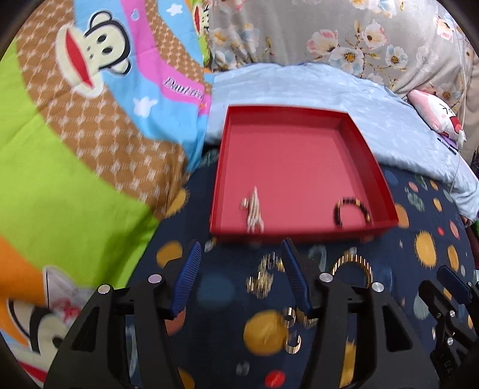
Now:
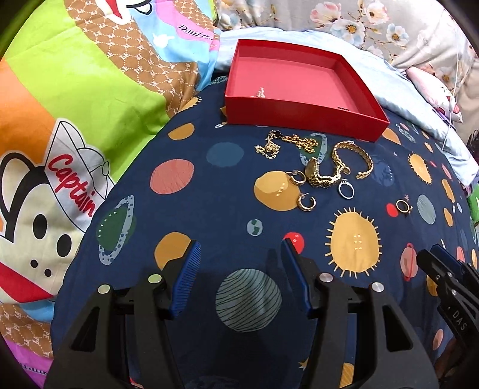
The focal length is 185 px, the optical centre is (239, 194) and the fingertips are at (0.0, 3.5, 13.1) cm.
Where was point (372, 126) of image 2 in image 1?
[380, 228]
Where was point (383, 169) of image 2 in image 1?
[384, 277]
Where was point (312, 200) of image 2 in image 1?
[299, 340]
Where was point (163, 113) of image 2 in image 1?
[150, 219]
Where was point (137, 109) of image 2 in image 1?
[119, 233]
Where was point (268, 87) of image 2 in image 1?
[263, 183]
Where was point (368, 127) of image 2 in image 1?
[374, 231]
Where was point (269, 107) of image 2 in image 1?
[263, 230]
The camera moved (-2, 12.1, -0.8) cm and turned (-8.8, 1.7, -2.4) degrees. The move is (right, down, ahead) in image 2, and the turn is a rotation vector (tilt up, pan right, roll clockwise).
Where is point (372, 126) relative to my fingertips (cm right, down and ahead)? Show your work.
Match in image 1: (380, 228)
Lens distortion: too large to triangulate
Depth by eye ≈ 20.1 cm
Right of the camera ≈ 19.1 cm
Down from the camera ≈ -9.7 cm
From the fingertips = (right, down, depth) − fingertips = (19.1, -9.7, 20.1) − (0.0, 3.5, 13.1) = (19.1, -13.2, 7.0) cm
If I closed now, would that point be between the fingertips? no
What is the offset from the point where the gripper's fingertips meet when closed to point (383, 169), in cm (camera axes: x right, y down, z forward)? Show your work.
Match in image 1: (384, 277)
Lens distortion: too large to triangulate
Depth by eye ≈ 19.3 cm
Right of the camera ≈ 19.5 cm
Down from the camera ≈ -3.3 cm
From the fingertips = (right, down, depth) − fingertips = (19.5, -3.3, 19.3) − (0.0, 3.5, 13.1) = (19.5, -6.8, 6.2) cm
If I closed now, would that point be between the fingertips? no
